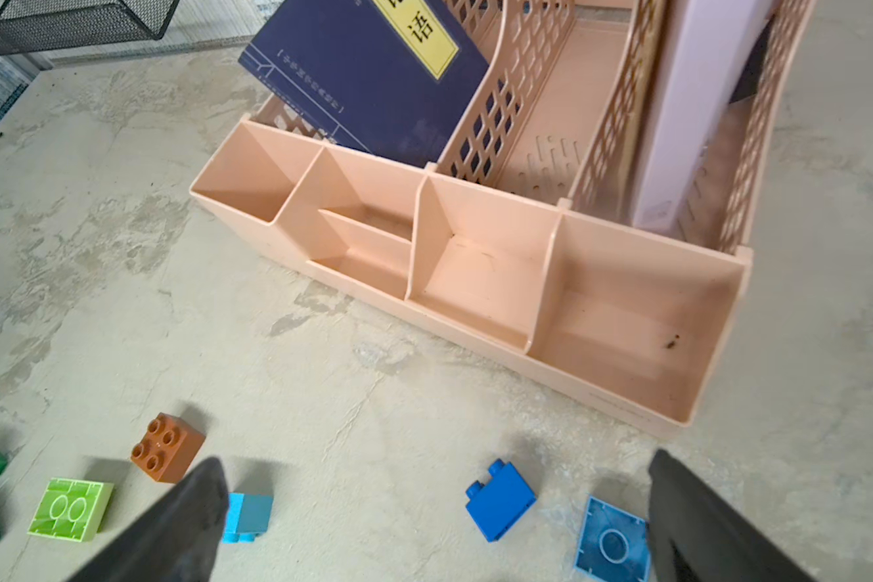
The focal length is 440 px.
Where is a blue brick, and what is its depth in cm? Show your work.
Pixel: (500, 498)
Endpoints: (475, 522), (521, 475)
Size in pixels = √((521 - 475)² + (522 - 475)²) = 66 px
Physical size ≈ 3.2 cm
Depth = focal length × physical size / size in pixels = 440 × 3.2 / 66 = 21.3 cm
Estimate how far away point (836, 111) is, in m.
0.318
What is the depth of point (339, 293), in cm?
34.8
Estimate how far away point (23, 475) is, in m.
0.340
